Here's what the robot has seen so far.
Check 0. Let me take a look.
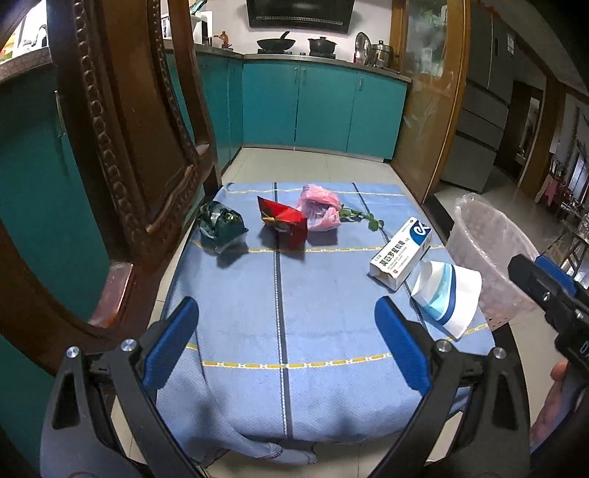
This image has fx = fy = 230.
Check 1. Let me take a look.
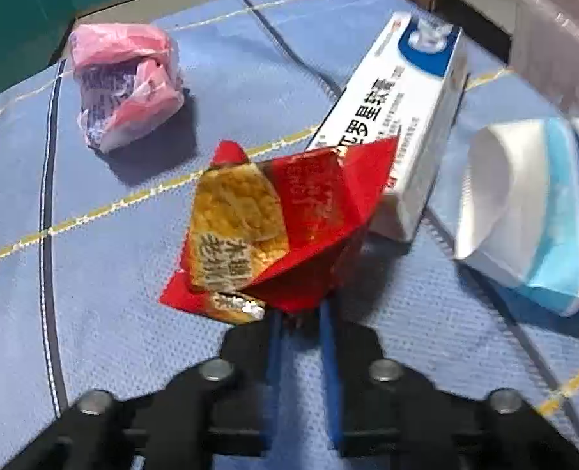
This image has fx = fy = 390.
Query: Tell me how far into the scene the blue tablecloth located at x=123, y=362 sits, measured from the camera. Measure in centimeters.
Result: 13.3 centimetres
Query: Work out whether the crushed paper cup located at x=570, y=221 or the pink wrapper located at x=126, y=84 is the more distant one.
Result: the pink wrapper
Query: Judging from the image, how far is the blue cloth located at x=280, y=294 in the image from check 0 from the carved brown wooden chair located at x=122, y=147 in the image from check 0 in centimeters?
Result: 22.1 centimetres
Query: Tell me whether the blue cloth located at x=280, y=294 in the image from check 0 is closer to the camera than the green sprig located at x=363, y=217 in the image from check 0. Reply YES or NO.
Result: YES
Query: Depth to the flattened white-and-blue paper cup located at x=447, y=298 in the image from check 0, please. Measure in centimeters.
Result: 21.0 centimetres
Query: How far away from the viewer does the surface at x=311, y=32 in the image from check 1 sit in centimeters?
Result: 24.1 centimetres
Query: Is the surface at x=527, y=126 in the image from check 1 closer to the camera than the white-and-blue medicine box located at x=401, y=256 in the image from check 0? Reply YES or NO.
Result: YES
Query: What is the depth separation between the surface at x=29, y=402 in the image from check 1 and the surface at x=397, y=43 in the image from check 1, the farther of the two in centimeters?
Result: 5.3 centimetres
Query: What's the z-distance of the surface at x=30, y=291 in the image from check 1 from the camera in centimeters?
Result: 15.2 centimetres
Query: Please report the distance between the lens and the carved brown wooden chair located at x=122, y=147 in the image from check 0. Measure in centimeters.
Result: 13.8 centimetres
